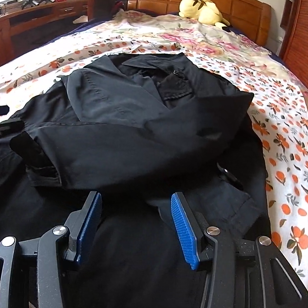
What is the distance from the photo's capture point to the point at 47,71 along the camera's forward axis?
1.125 feet

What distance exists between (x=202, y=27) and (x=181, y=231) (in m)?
1.420

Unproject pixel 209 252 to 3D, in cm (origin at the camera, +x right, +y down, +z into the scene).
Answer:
(2.4, 4.2, 6.9)

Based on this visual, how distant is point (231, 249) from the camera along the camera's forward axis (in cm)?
6.5

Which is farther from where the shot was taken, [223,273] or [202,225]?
[202,225]

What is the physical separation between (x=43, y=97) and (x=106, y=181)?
8.05 inches

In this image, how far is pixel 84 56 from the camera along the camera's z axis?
415 millimetres

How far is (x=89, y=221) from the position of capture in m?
0.082

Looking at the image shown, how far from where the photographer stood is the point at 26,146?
0.155 metres

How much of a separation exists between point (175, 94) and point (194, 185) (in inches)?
7.75

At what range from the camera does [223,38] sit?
3.346 ft

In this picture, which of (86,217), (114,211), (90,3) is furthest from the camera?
(90,3)

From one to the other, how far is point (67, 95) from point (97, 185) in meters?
0.195

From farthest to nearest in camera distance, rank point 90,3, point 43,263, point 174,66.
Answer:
point 90,3
point 174,66
point 43,263

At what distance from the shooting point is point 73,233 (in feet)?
0.230

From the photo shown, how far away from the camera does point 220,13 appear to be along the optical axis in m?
1.136

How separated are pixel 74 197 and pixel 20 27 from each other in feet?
4.534

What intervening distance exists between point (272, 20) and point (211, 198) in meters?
2.020

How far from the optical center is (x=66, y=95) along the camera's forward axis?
0.282 meters

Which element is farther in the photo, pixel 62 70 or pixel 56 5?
pixel 56 5

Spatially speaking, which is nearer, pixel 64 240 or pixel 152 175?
pixel 64 240

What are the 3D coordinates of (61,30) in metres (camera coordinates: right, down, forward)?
(-0.777, -1.068, 1.184)

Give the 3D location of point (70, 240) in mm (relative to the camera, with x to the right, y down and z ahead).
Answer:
(-34, 37, 67)
